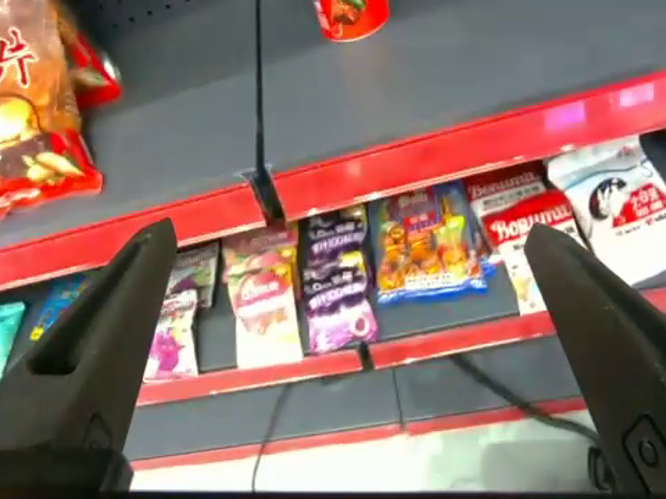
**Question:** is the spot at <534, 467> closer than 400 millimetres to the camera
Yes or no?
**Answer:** No.

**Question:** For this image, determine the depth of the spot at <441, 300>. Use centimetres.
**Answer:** Approx. 68.0 centimetres.

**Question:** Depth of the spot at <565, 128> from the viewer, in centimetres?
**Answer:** Approx. 31.6 centimetres.

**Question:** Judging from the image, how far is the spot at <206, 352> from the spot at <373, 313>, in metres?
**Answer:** Approx. 0.281 metres.

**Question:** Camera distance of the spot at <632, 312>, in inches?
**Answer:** Approx. 3.7 inches.

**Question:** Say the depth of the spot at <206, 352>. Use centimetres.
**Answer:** Approx. 73.3 centimetres.

